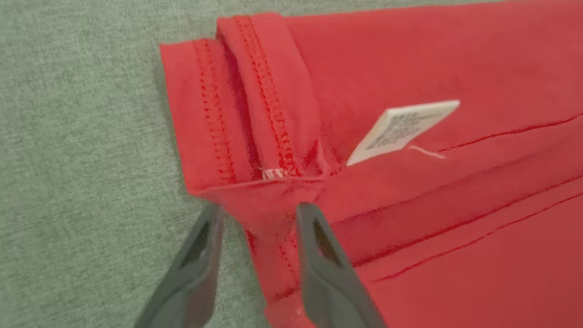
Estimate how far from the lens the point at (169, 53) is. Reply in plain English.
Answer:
14.0 centimetres from the camera.
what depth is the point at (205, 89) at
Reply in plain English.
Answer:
14.0 centimetres or so.
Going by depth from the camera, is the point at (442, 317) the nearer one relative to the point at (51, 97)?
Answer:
No
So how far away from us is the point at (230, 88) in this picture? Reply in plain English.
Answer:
Depth: 14.3 centimetres.
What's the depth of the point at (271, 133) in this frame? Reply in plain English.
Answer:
I'd estimate 13.3 centimetres.
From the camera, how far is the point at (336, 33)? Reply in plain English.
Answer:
17.2 centimetres.
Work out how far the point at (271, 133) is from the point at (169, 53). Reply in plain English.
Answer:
My estimate is 5.0 centimetres.
